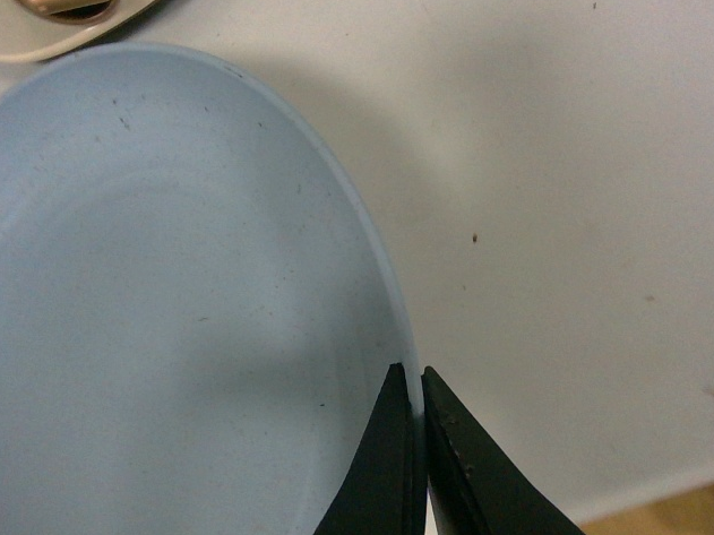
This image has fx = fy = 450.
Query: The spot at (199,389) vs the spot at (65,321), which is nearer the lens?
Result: spot at (199,389)
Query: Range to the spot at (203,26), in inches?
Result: 7.6
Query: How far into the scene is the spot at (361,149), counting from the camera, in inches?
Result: 6.7
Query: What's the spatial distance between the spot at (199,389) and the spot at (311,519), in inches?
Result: 2.0
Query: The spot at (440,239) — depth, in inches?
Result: 6.2
